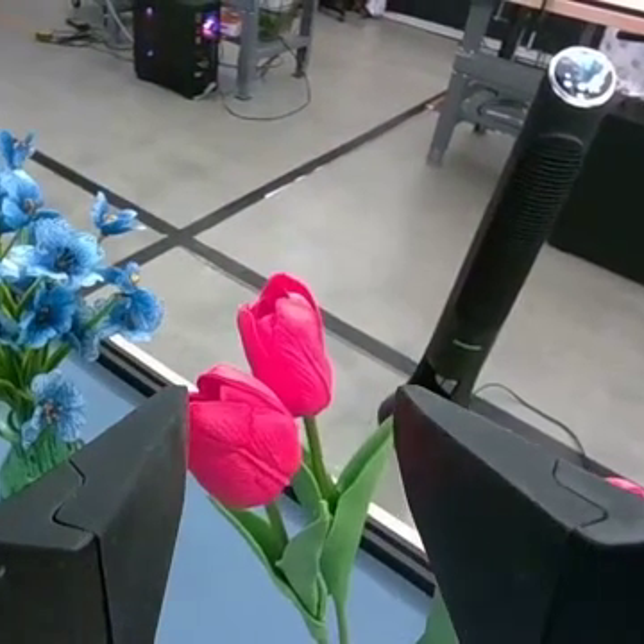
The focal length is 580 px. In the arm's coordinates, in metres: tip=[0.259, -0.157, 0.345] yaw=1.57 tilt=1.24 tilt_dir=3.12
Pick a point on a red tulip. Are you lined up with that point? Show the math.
Red tulip: at (244, 458)
Spot straight below the gripper: below the image
Gap right in the image ≈ -0.009 m
Gap up in the image ≈ 0.021 m
Image right, in the arm's axes = (cos(yaw), sin(yaw)) = (cos(1.57), sin(1.57)) = (0.001, 1.000)
Image up, in the arm's axes = (-sin(yaw), cos(yaw)) = (-1.000, 0.001)
Move = gap right × image right + gap up × image up = -0.009 × (0.001, 1.000) + 0.021 × (-1.000, 0.001) = (-0.021, -0.009) m
New position = tip + move = (0.259, -0.157) + (-0.021, -0.009) = (0.238, -0.166) m
Length of the move = √((-0.021)² + (-0.009)²) = 0.023 m
Lined up (within 0.02 m)? 0.023 ≥ 0.02, so no
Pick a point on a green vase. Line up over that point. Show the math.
Green vase: at (29, 462)
Spot straight below the gripper: below the image
Gap right in the image ≈ -0.143 m
Gap up in the image ≈ 0.164 m
Image right, in the arm's axes = (cos(yaw), sin(yaw)) = (cos(1.57), sin(1.57)) = (0.001, 1.000)
Image up, in the arm's axes = (-sin(yaw), cos(yaw)) = (-1.000, 0.001)
Move = gap right × image right + gap up × image up = -0.143 × (0.001, 1.000) + 0.164 × (-1.000, 0.001) = (-0.164, -0.143) m
New position = tip + move = (0.259, -0.157) + (-0.164, -0.143) = (0.095, -0.300) m
Length of the move = √((-0.164)² + (-0.143)²) = 0.218 m
Lined up before the move (within 0.02 m)? 0.218 ≥ 0.02, so no
